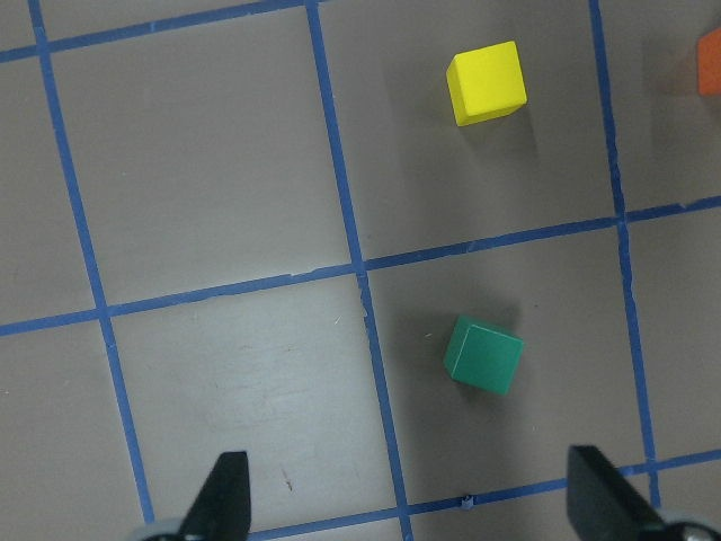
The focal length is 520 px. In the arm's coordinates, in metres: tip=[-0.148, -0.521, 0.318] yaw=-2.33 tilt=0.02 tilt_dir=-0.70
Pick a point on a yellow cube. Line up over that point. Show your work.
Yellow cube: at (487, 87)
Where the gripper would land: (377, 303)
Error right in the picture: about 0.086 m
Error up in the picture: about 0.181 m
Picture right, in the arm's axes = (cos(yaw), sin(yaw)) = (cos(-2.33), sin(-2.33)) = (-0.688, -0.725)
Picture up, in the arm's axes = (-sin(yaw), cos(yaw)) = (0.725, -0.688)
Move = error right * picture right + error up * picture up = 0.086 * (-0.688, -0.725) + 0.181 * (0.725, -0.688) = (0.072, -0.187) m
Goal = tip + move = (-0.148, -0.521) + (0.072, -0.187) = (-0.076, -0.708) m
Length of the move = sqrt(0.072^2 + (-0.187)^2) = 0.200 m
Lined up to begin with (within 0.02 m)? 0.200 >= 0.02, so no
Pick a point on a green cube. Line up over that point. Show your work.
Green cube: at (484, 352)
Where the gripper would land: (377, 303)
Error right in the picture: about 0.088 m
Error up in the picture: about -0.034 m
Picture right, in the arm's axes = (cos(yaw), sin(yaw)) = (cos(-2.33), sin(-2.33)) = (-0.688, -0.725)
Picture up, in the arm's axes = (-sin(yaw), cos(yaw)) = (0.725, -0.688)
Move = error right * picture right + error up * picture up = 0.088 * (-0.688, -0.725) + (-0.034) * (0.725, -0.688) = (-0.085, -0.040) m
Goal = tip + move = (-0.148, -0.521) + (-0.085, -0.040) = (-0.233, -0.561) m
Length of the move = sqrt((-0.085)^2 + (-0.040)^2) = 0.094 m
Lined up to begin with (within 0.02 m)? 0.094 >= 0.02, so no
